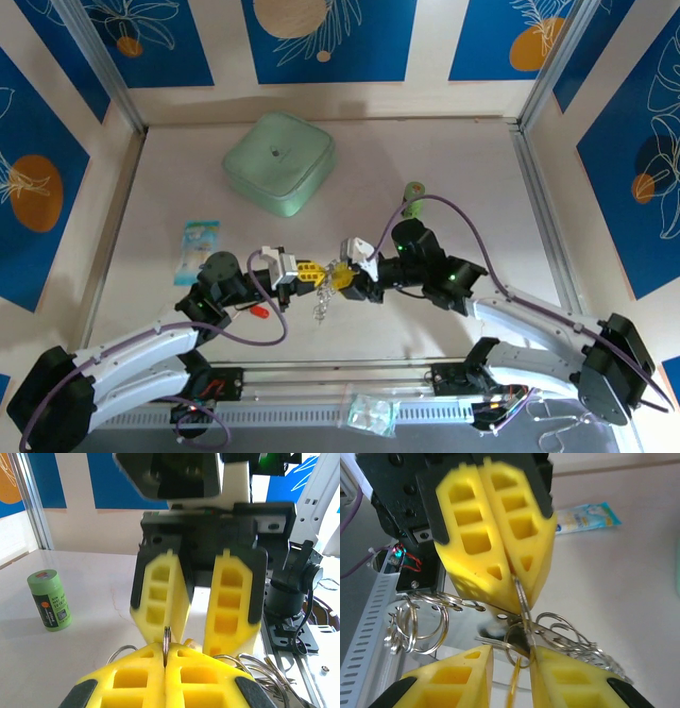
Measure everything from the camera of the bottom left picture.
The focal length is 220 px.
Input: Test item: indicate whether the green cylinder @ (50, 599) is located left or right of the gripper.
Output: left
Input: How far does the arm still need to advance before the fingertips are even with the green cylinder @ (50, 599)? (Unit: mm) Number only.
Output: 250
